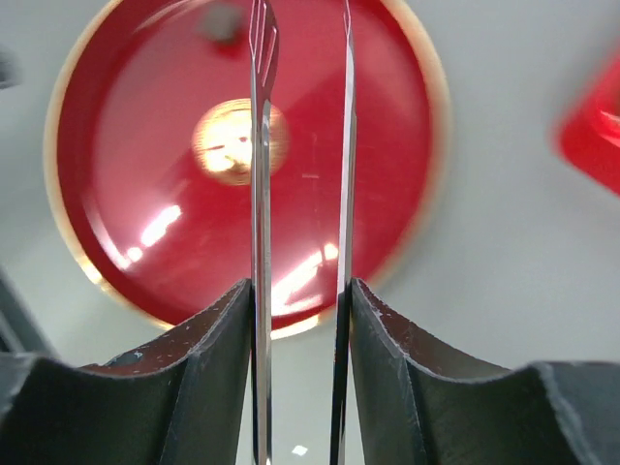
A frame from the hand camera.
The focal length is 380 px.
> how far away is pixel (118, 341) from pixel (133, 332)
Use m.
0.015 m
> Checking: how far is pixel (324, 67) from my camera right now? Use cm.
30.0 cm
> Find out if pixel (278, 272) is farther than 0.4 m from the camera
no
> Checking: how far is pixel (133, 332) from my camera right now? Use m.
0.306 m
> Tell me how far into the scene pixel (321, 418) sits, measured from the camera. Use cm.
28.1 cm
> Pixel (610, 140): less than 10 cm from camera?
no
